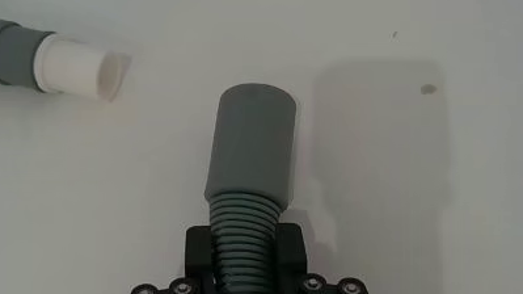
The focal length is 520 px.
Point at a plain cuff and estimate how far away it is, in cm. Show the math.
Pixel: (254, 143)
Opposite edges: (214, 138), (293, 149)
Span in pixels = √((293 - 214)² + (149 - 138)²) = 80 px
True span ≈ 2.7 cm
Distance from the camera = focal length × true span / span in pixels = 520 × 2.7 / 80 = 17.6 cm
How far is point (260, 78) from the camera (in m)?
0.196
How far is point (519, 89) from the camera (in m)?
0.173
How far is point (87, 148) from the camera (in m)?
0.200
